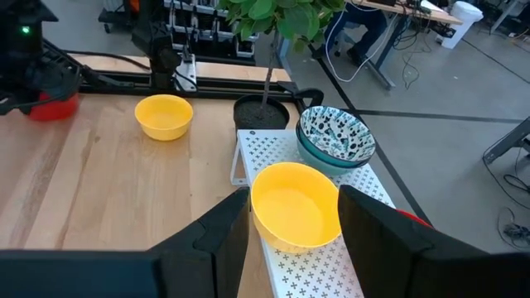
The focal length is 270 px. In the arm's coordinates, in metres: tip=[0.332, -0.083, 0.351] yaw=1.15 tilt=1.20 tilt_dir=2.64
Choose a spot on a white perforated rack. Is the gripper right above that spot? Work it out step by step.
White perforated rack: at (313, 274)
Where the gripper would land: below the picture
Error right in the picture ≈ 0.088 m
Error up in the picture ≈ 0.066 m
Picture right, in the arm's axes = (cos(yaw), sin(yaw)) = (cos(1.15), sin(1.15)) = (0.408, 0.913)
Picture up, in the arm's axes = (-sin(yaw), cos(yaw)) = (-0.913, 0.408)
Move = error right · picture right + error up · picture up = 0.088 · (0.408, 0.913) + 0.066 · (-0.913, 0.408) = (-0.024, 0.107) m
New position = tip + move = (0.332, -0.083) + (-0.024, 0.107) = (0.308, 0.024) m
Length of the move = √((-0.024)² + 0.107²) = 0.110 m
Lined up (within 0.02 m)? 0.110 ≥ 0.02, so no
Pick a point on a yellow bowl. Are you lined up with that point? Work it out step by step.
Yellow bowl: at (293, 193)
Where the gripper would land: below the picture
Error right in the picture ≈ 0.068 m
Error up in the picture ≈ 0.172 m
Picture right, in the arm's axes = (cos(yaw), sin(yaw)) = (cos(1.15), sin(1.15)) = (0.408, 0.913)
Picture up, in the arm's axes = (-sin(yaw), cos(yaw)) = (-0.913, 0.408)
Move = error right · picture right + error up · picture up = 0.068 · (0.408, 0.913) + 0.172 · (-0.913, 0.408) = (-0.129, 0.132) m
New position = tip + move = (0.332, -0.083) + (-0.129, 0.132) = (0.203, 0.049) m
Length of the move = √((-0.129)² + 0.132²) = 0.185 m
Lined up (within 0.02 m)? 0.185 ≥ 0.02, so no
